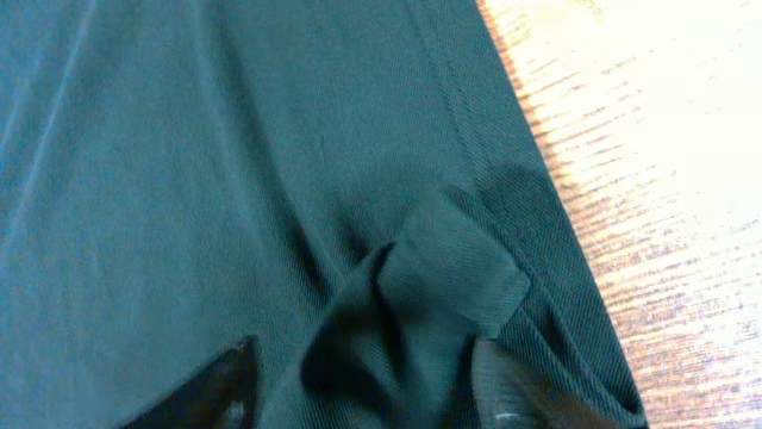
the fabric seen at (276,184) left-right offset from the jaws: 3.8cm left
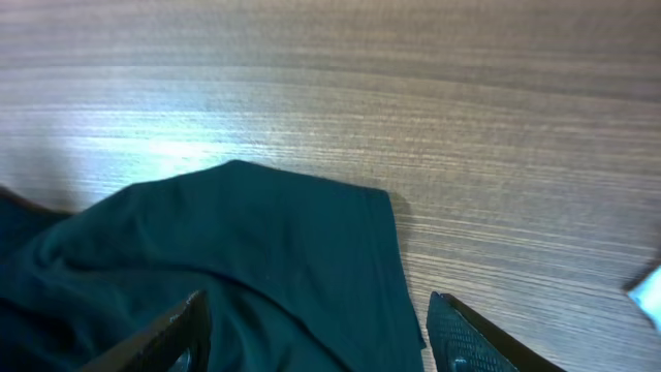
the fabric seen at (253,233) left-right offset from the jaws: 5.9cm left
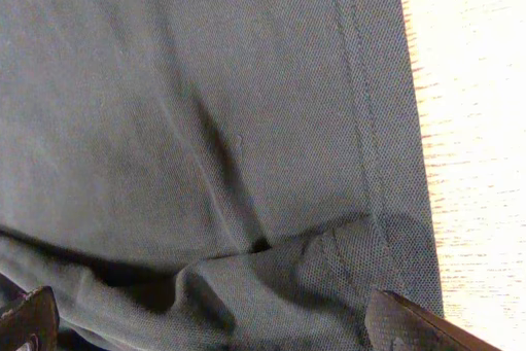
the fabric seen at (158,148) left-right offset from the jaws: 2.9cm left
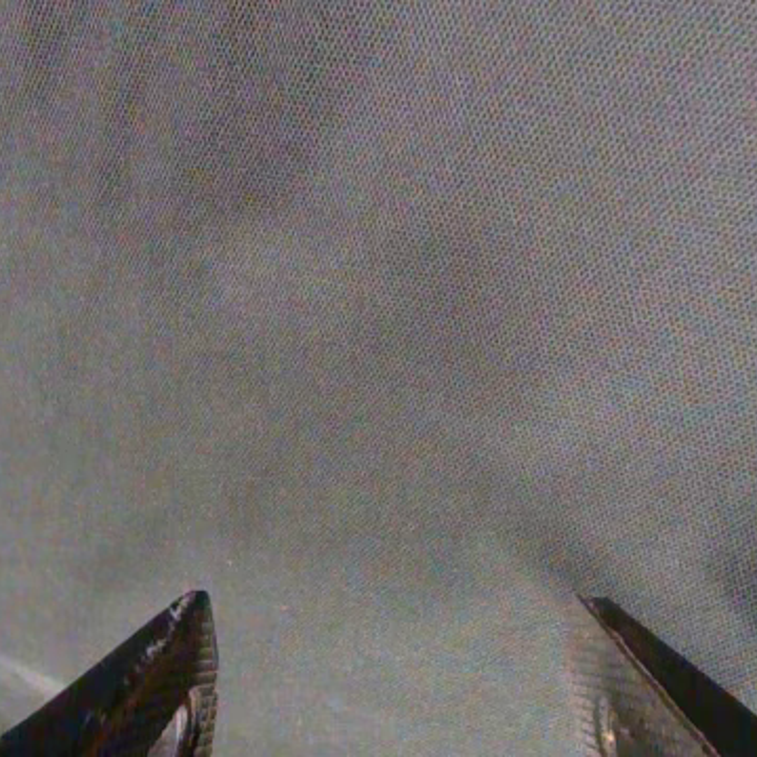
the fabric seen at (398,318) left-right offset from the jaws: 0.2cm left
